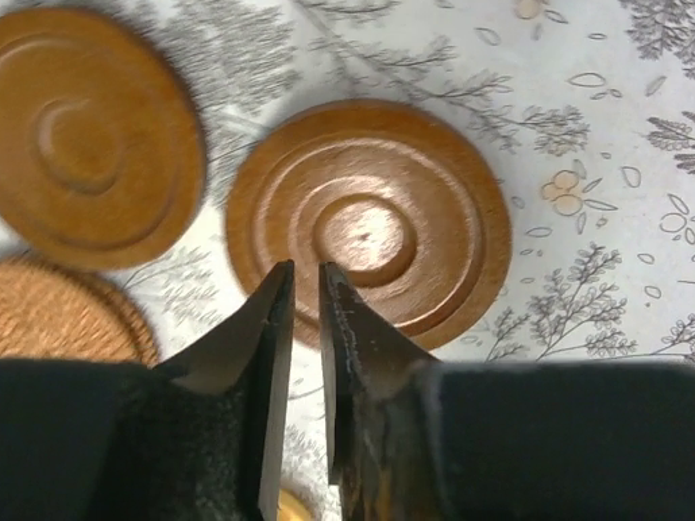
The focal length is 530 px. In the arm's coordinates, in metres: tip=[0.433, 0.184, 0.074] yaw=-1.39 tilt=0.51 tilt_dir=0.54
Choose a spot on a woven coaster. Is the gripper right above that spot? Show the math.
Woven coaster: pixel (23, 308)
Where the gripper would land: (335, 199)
Gap right in the picture ≈ -0.146 m
Gap up in the picture ≈ -0.066 m
Picture right, in the arm's axes = (cos(yaw), sin(yaw)) = (cos(-1.39), sin(-1.39)) = (0.180, -0.984)
Picture up, in the arm's axes = (-sin(yaw), cos(yaw)) = (0.984, 0.180)
Move = gap right * picture right + gap up * picture up = -0.146 * (0.180, -0.984) + (-0.066) * (0.984, 0.180) = (-0.091, 0.132) m
Goal = tip + move = (0.433, 0.184) + (-0.091, 0.132) = (0.342, 0.316) m
Length of the move = sqrt((-0.091)^2 + 0.132^2) = 0.160 m
Lined up (within 0.02 m)? 0.160 >= 0.02, so no
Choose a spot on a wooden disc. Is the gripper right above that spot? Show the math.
Wooden disc: pixel (367, 186)
Where the gripper would land: (335, 199)
Gap right in the picture ≈ 0.012 m
Gap up in the picture ≈ 0.006 m
Picture right, in the arm's axes = (cos(yaw), sin(yaw)) = (cos(-1.39), sin(-1.39)) = (0.180, -0.984)
Picture up, in the arm's axes = (-sin(yaw), cos(yaw)) = (0.984, 0.180)
Move = gap right * picture right + gap up * picture up = 0.012 * (0.180, -0.984) + 0.006 * (0.984, 0.180) = (0.008, -0.011) m
Goal = tip + move = (0.433, 0.184) + (0.008, -0.011) = (0.441, 0.173) m
Length of the move = sqrt(0.008^2 + (-0.011)^2) = 0.014 m
Lined up (within 0.02 m)? 0.014 < 0.02, so yes
